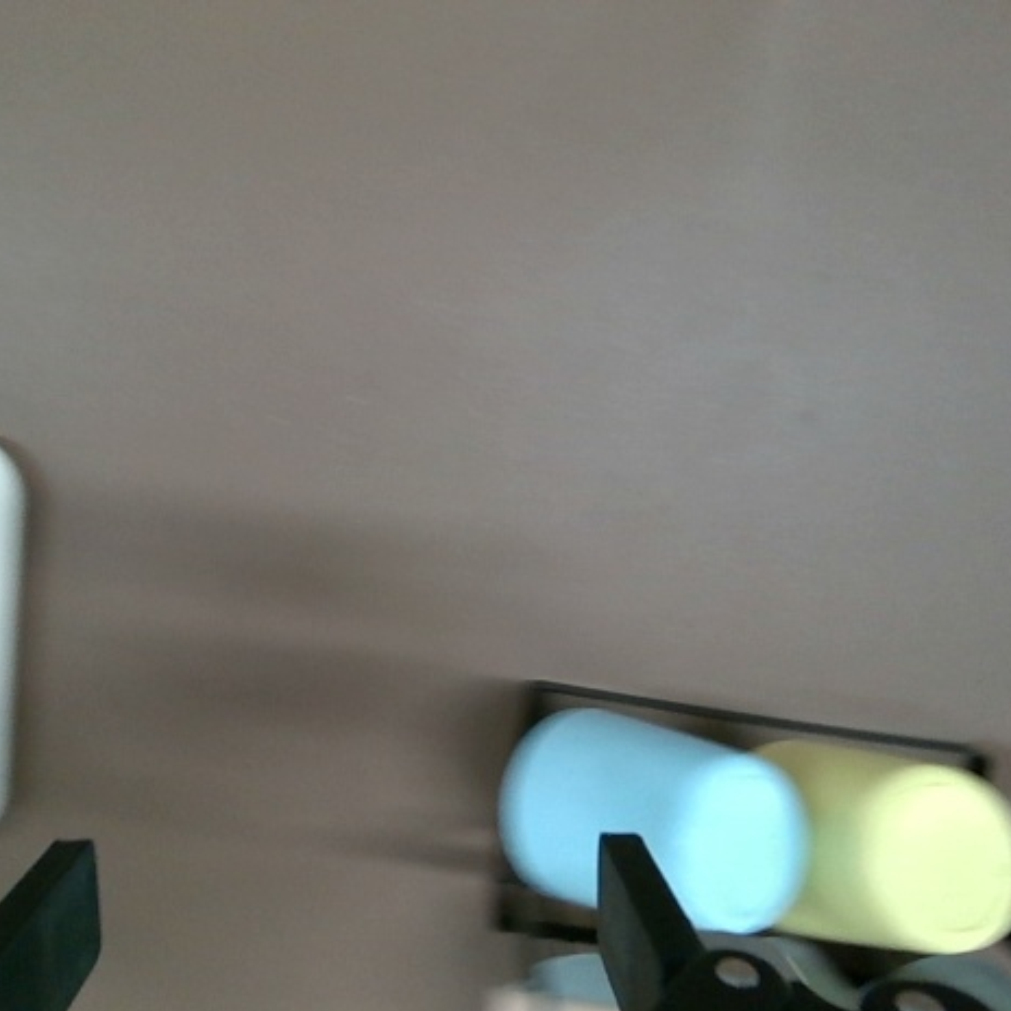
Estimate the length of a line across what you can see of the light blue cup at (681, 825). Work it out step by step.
Real span: about 12.3 cm
Edge pixels: (501, 789), (807, 851)
Span in pixels = sqrt((807 - 501)^2 + (851 - 789)^2) = 312 px
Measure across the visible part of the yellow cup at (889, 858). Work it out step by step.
Real span: about 6.3 cm
Edge pixels: (878, 944), (902, 758)
Span in pixels = sqrt((902 - 878)^2 + (944 - 758)^2) = 188 px
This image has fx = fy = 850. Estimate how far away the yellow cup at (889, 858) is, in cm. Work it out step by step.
Depth = focal length * real span / span in pixels = 850 * 6.3 / 188 = 28.5 cm
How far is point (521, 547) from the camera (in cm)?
42.1
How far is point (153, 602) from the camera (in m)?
0.434
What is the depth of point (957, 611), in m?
0.412
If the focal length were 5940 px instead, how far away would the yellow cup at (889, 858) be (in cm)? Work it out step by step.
Depth = focal length * real span / span in pixels = 5940 * 6.3 / 188 = 199.1 cm
